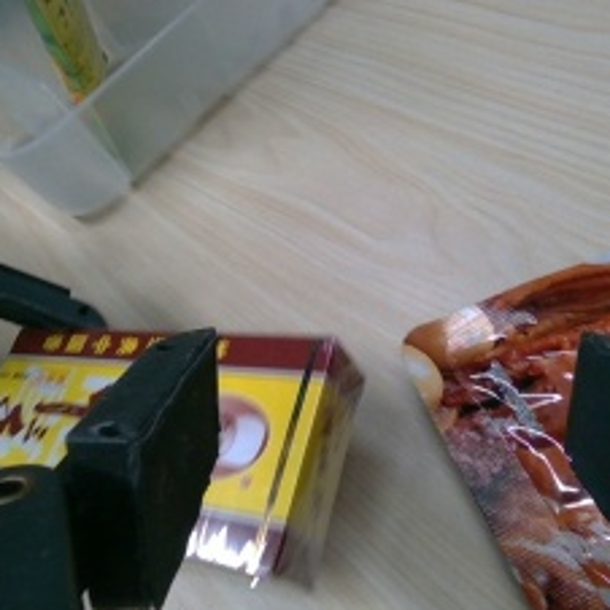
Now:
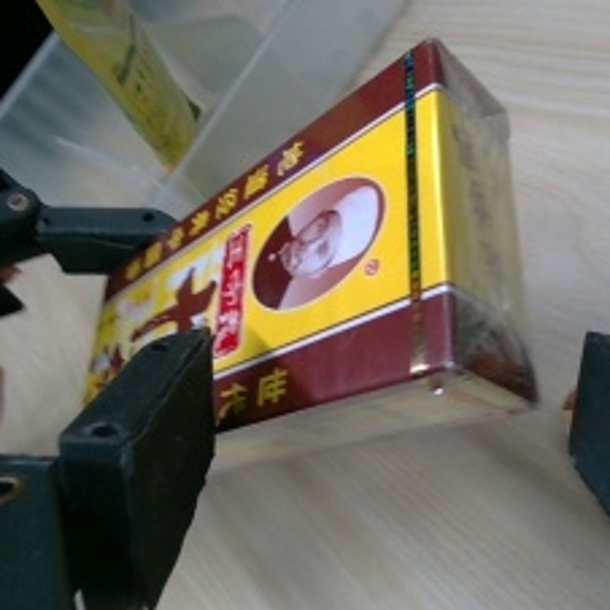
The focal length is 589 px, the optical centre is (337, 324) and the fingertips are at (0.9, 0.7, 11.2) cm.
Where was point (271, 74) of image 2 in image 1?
[188, 38]
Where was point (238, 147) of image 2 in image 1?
[144, 101]
